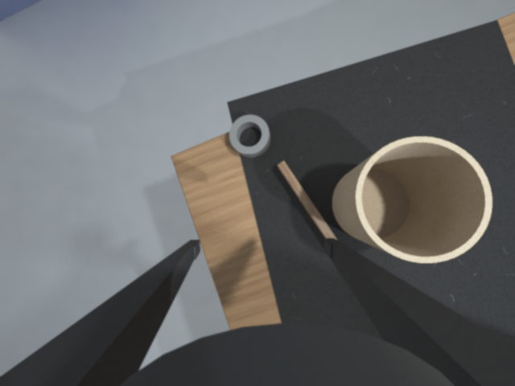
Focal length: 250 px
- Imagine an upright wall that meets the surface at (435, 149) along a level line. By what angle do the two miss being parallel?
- 0°
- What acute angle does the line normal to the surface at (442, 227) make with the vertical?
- 89°
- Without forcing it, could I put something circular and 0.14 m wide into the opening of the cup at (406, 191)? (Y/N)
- N
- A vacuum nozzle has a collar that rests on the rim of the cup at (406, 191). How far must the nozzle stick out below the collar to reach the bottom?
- 0.11 m
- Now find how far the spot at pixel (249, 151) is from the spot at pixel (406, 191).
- 0.19 m
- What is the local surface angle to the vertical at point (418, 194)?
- 1°
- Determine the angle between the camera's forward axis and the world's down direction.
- 8°
